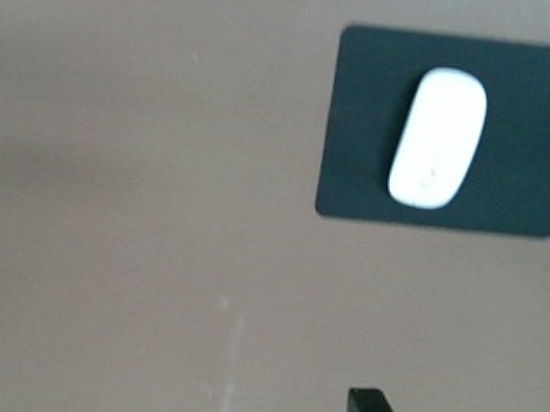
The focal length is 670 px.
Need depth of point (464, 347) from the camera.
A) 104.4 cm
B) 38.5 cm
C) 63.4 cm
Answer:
C) 63.4 cm
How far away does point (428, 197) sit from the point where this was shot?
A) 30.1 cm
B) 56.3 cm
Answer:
B) 56.3 cm
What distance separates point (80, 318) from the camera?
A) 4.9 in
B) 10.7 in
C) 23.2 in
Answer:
C) 23.2 in
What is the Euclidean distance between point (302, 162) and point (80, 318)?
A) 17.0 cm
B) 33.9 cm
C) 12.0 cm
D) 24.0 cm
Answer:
D) 24.0 cm
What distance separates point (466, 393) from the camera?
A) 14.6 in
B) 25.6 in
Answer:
B) 25.6 in
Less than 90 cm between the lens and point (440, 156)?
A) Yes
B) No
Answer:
A) Yes
